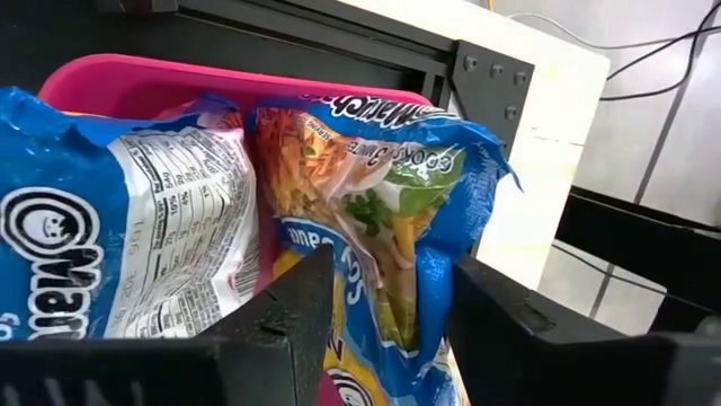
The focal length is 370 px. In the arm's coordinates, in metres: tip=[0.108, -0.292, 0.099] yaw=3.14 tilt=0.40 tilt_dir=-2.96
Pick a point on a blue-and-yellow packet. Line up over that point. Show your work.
Blue-and-yellow packet: at (383, 226)
Going straight down, the gripper lands at: (394, 265)
Error right in the picture ≈ -0.008 m
Error up in the picture ≈ 0.016 m
Picture right, in the arm's axes = (cos(yaw), sin(yaw)) = (cos(3.14), sin(3.14)) = (-1.000, 0.002)
Picture up, in the arm's axes = (-sin(yaw), cos(yaw)) = (-0.002, -1.000)
Move = error right · picture right + error up · picture up = -0.008 · (-1.000, 0.002) + 0.016 · (-0.002, -1.000) = (0.008, -0.016) m
Target = tip + move = (0.108, -0.292) + (0.008, -0.016) = (0.116, -0.308) m
Length of the move = √(0.008² + (-0.016)²) = 0.018 m
Lined up to begin with (within 0.02 m)? 0.018 < 0.02, so yes
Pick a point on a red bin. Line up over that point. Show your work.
Red bin: at (169, 84)
Going straight down, the gripper lands at: (394, 265)
Error right in the picture ≈ -0.057 m
Error up in the picture ≈ 0.052 m
Picture right, in the arm's axes = (cos(yaw), sin(yaw)) = (cos(3.14), sin(3.14)) = (-1.000, 0.002)
Picture up, in the arm's axes = (-sin(yaw), cos(yaw)) = (-0.002, -1.000)
Move = error right · picture right + error up · picture up = -0.057 · (-1.000, 0.002) + 0.052 · (-0.002, -1.000) = (0.057, -0.052) m
Target = tip + move = (0.108, -0.292) + (0.057, -0.052) = (0.165, -0.344) m
Length of the move = √(0.057² + (-0.052)²) = 0.077 m
Lined up to begin with (within 0.02 m)? 0.077 ≥ 0.02, so no
